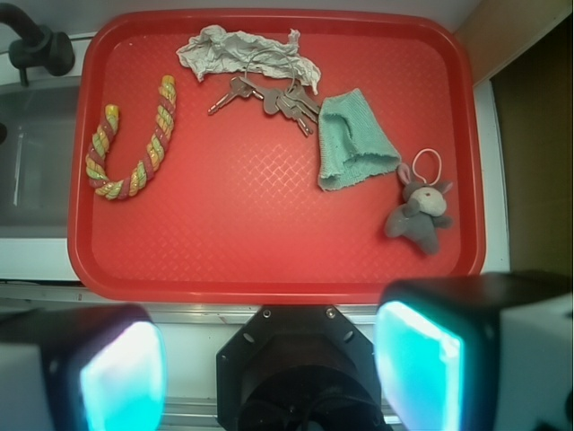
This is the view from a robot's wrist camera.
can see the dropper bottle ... no
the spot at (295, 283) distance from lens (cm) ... 28.6
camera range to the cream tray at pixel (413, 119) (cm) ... can't see any cream tray
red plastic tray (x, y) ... (269, 260)
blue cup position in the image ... not in the image
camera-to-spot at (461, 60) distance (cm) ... 30.1
